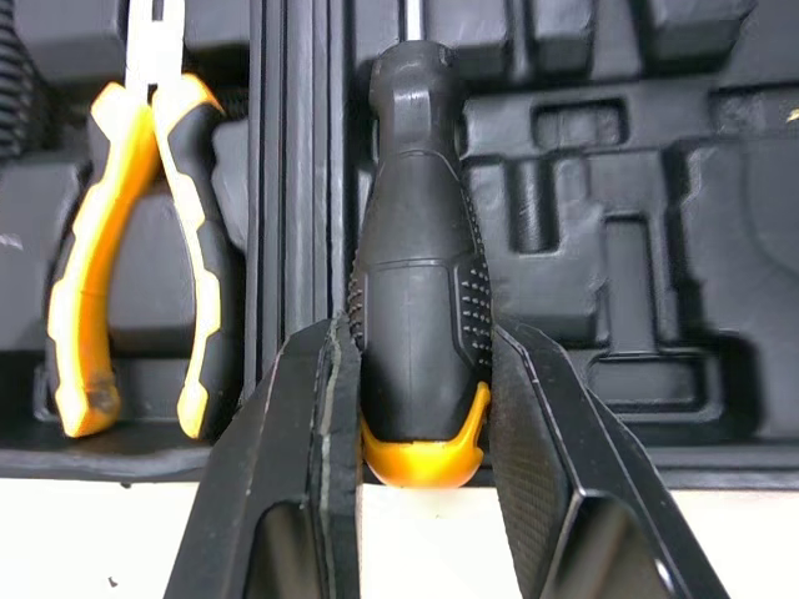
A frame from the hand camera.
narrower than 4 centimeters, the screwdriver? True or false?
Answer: true
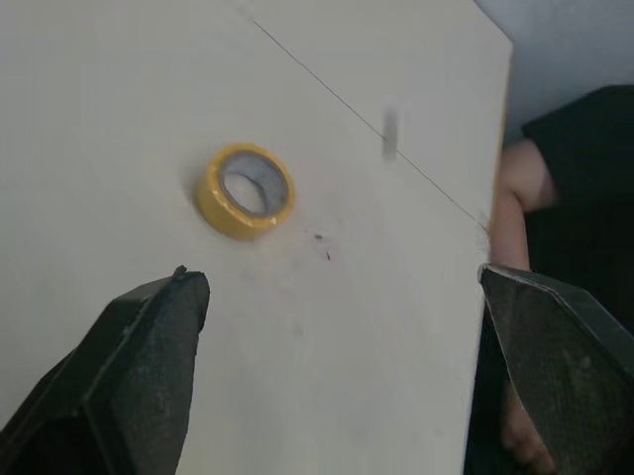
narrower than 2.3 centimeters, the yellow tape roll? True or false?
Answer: false
